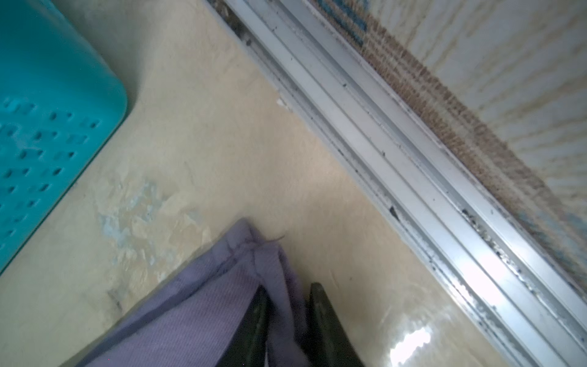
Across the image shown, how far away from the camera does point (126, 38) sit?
12.8cm

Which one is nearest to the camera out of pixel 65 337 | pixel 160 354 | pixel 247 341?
pixel 247 341

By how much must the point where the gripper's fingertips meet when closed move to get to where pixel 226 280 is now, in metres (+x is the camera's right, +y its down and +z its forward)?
(-0.030, -0.008, 0.001)

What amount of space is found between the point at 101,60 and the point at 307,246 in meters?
0.138

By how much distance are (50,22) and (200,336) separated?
0.136 metres

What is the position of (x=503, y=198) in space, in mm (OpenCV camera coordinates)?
(131, 9, 126)

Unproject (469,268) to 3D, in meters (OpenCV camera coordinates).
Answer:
(0.093, 0.041, 0.106)

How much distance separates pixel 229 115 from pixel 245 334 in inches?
3.72

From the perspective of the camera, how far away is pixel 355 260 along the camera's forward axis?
0.318ft

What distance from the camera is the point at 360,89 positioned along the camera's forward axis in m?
0.152

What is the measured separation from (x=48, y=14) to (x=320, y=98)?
123mm

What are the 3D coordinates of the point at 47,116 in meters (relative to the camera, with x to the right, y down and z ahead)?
(-0.101, -0.026, 0.086)

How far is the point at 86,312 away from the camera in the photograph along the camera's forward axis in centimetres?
11.9

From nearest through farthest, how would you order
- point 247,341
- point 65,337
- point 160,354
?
1. point 247,341
2. point 160,354
3. point 65,337

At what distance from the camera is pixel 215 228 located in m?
0.110

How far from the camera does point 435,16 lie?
0.089 m

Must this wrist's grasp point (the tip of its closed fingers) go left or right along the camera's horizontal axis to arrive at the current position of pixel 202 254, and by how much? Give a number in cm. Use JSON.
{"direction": "left", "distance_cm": 4.6}

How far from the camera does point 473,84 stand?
95 millimetres

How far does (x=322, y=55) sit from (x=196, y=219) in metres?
0.142

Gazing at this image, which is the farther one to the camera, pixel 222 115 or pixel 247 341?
pixel 222 115

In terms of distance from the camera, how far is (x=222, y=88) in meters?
0.115

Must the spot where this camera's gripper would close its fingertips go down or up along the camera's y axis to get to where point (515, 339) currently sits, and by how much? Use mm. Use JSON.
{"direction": "down", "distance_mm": 22}

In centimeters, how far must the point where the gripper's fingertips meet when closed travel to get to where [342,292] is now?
2.4

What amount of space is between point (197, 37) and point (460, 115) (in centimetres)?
15.4

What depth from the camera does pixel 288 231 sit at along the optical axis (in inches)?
4.06

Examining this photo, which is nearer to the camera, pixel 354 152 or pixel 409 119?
pixel 354 152
